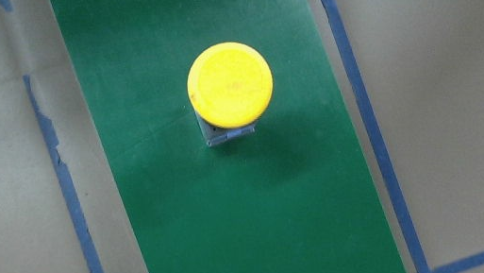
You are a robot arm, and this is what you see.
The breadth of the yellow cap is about 42 mm.
